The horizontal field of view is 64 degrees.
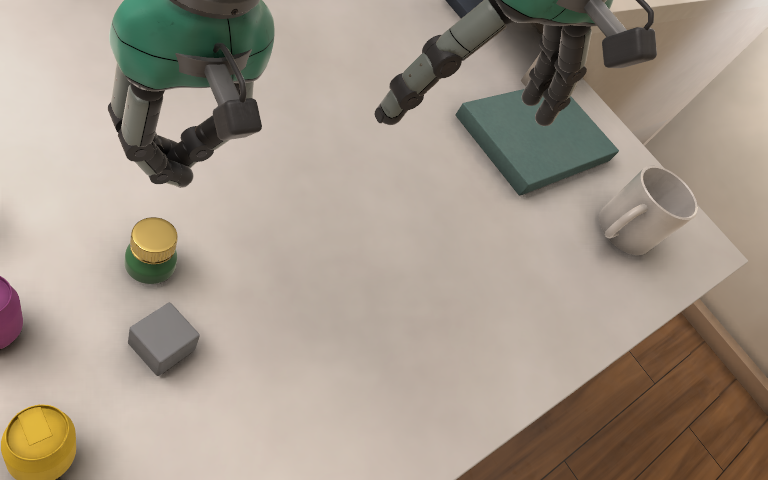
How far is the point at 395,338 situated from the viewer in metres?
0.61

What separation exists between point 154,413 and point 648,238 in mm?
626

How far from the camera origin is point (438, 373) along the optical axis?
0.61m

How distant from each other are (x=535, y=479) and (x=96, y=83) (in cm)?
126.5

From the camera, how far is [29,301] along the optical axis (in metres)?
0.50

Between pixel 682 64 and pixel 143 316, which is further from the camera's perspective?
pixel 682 64

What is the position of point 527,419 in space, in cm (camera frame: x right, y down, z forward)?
(14.5, 18.2, 61.9)

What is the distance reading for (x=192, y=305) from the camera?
553 millimetres

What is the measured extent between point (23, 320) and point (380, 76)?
53.8 centimetres

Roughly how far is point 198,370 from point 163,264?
0.10 m

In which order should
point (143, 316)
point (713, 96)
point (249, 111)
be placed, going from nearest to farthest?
1. point (249, 111)
2. point (143, 316)
3. point (713, 96)

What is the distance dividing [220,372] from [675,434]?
5.078 feet

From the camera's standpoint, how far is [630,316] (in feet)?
2.50

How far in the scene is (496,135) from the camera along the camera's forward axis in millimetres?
825

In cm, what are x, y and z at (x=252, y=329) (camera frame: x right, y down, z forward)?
(-12.1, 8.2, 56.1)

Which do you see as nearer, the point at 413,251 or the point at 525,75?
the point at 413,251

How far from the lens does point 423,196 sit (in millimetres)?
743

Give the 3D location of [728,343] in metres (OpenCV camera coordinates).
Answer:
(1.064, 0.320, 1.887)

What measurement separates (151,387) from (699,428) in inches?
66.41

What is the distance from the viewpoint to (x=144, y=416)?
0.48 meters

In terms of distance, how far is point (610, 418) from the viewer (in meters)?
1.63

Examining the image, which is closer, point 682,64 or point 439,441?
point 439,441

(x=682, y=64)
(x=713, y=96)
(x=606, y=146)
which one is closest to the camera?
(x=606, y=146)
